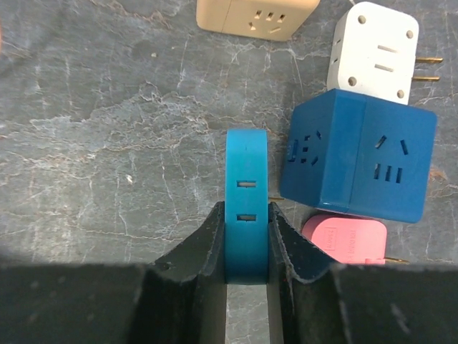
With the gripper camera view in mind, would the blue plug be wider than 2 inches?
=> Yes.
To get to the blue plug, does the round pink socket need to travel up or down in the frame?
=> up
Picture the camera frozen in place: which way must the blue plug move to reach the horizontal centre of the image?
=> left
